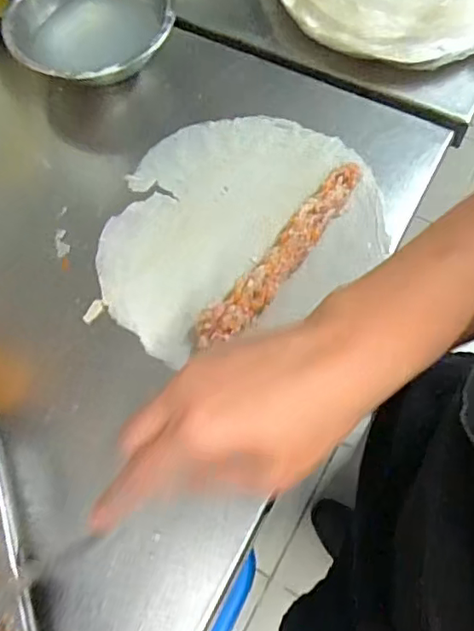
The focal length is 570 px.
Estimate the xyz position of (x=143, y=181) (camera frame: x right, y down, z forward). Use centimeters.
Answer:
(-8.2, -11.8, 49.6)

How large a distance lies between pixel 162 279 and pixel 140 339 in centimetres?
5.3

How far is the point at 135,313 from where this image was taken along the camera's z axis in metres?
0.448

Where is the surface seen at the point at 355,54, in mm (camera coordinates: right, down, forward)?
(112, -247, 521)

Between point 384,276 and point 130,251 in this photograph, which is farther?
point 130,251

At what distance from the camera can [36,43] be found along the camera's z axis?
536 mm

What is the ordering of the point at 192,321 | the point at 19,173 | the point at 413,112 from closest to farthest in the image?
1. the point at 192,321
2. the point at 413,112
3. the point at 19,173

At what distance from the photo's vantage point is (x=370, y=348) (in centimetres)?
26.2

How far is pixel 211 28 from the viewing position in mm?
589

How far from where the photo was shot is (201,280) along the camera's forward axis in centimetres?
45.6

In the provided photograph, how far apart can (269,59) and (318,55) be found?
0.158 ft

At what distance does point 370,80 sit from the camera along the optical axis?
1.729ft

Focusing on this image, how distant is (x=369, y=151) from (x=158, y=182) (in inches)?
7.43

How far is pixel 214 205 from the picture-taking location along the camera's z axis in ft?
1.581

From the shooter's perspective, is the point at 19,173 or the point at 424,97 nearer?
the point at 424,97

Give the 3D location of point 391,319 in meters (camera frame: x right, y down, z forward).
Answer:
(0.073, 0.002, 0.267)

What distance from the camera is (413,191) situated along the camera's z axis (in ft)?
1.543

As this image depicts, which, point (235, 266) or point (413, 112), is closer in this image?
point (235, 266)

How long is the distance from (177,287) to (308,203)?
12.6 centimetres

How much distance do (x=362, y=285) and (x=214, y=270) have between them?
0.192 meters

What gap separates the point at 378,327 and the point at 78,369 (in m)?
0.262

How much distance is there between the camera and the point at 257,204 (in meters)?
0.480

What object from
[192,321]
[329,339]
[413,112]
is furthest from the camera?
[413,112]
